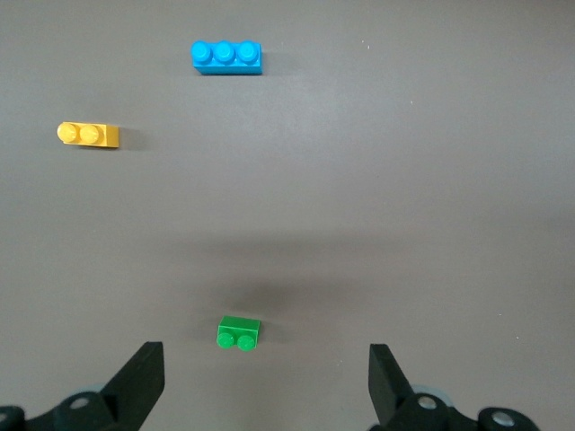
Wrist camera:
Q1. i wonder if the green two-stud brick @ (239, 333) is wider than 12 centimetres
Reply YES or NO.
A1. NO

Q2. Tell me how far it is between the blue three-stud brick @ (226, 57) and the yellow block @ (88, 134).
A2. Approx. 22.2 centimetres

